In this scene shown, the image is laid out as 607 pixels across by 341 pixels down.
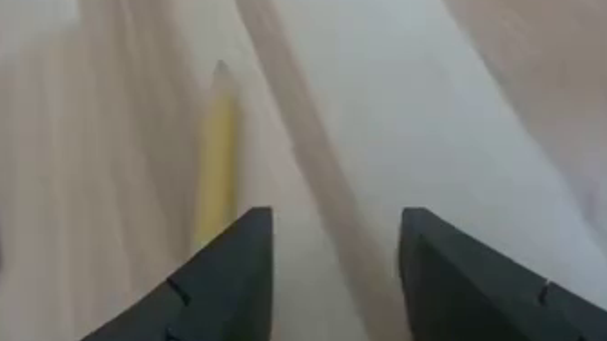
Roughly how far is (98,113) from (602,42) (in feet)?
0.38

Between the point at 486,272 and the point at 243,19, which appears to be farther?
the point at 243,19

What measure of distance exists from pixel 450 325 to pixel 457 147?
44 millimetres

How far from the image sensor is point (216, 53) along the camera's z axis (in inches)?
5.67

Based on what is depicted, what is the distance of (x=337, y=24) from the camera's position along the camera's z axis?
13.7cm

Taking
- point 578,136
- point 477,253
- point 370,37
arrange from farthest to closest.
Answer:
point 370,37
point 578,136
point 477,253

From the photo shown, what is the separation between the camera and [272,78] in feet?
0.45

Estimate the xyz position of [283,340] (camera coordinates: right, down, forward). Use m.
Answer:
(-0.004, 0.032, 0.114)

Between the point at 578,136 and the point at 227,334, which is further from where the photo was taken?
the point at 578,136

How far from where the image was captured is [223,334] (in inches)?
2.46

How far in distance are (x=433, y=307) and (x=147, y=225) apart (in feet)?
0.23

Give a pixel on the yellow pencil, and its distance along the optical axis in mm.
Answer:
(218, 155), 131 mm

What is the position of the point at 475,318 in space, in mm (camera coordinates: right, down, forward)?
(22, 19, 77)

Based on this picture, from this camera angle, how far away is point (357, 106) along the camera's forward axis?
0.13 meters

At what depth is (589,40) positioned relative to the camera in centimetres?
11.9

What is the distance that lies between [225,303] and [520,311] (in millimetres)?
34

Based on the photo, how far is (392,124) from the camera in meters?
0.12

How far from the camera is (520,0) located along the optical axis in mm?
126
